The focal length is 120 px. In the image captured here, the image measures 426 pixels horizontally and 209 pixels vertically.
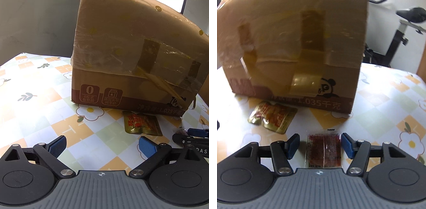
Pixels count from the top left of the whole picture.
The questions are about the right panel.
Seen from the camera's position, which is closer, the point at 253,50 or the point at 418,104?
the point at 253,50

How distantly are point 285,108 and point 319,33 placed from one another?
0.474ft

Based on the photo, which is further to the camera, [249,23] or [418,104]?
[418,104]

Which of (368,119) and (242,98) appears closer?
(368,119)

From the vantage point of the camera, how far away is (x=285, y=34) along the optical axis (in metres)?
0.12

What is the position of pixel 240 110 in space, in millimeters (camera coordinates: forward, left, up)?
(213, 170, -11)

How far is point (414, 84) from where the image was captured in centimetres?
28.7

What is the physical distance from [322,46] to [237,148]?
0.635ft

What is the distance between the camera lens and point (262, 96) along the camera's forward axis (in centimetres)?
21.8

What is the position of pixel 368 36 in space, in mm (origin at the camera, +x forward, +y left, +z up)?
(1052, -499, 716)

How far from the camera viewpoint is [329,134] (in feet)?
0.56

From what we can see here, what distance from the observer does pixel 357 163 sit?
0.06 m

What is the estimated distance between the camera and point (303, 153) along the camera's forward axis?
14.9cm

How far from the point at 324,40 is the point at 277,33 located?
60mm

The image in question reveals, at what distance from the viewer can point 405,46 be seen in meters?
0.76

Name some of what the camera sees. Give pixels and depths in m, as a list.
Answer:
- tabletop (392, 112): 0.204 m
- exercise bike (400, 35): 0.573 m

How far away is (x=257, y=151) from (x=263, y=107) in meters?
0.15

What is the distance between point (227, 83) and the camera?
305 millimetres
